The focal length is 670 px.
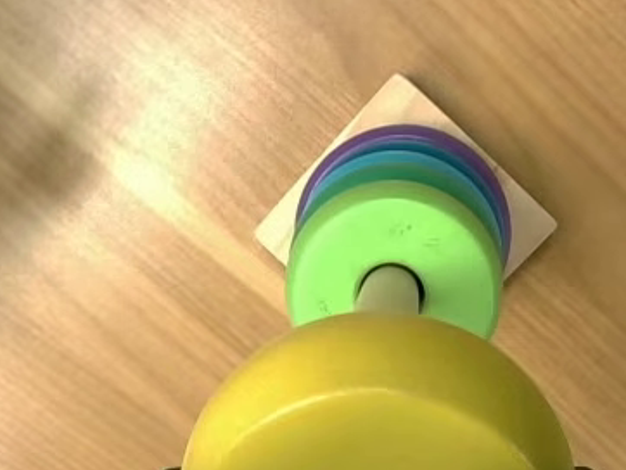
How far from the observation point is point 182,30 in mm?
275

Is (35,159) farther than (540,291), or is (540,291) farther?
(35,159)

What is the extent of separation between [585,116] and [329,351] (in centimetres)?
21.8

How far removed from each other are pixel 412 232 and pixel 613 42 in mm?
152

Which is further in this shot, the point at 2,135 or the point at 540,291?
the point at 2,135

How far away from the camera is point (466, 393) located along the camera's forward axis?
0.230ft

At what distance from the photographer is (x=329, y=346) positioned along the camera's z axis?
0.075 metres

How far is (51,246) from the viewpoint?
0.299m

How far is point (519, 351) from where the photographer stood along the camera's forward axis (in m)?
0.276

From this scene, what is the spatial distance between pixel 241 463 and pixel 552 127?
0.224 meters

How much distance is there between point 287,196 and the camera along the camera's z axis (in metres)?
0.261

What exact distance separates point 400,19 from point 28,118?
158 mm

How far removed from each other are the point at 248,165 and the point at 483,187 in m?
0.106

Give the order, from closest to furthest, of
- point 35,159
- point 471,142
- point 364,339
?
point 364,339, point 471,142, point 35,159

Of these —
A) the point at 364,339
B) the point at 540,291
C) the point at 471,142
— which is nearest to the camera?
the point at 364,339

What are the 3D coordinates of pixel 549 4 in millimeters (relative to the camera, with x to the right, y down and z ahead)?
(90, -88, 252)

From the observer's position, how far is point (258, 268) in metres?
0.287

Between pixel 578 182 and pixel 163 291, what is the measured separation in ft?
0.587

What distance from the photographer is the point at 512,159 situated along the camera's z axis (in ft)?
0.864

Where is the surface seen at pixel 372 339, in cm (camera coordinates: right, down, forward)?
(0.7, 1.2, 7.5)

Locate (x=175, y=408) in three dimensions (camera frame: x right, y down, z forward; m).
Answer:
(-0.061, 0.078, 0.303)

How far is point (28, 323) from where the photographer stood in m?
0.306

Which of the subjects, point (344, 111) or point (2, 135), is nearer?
point (344, 111)
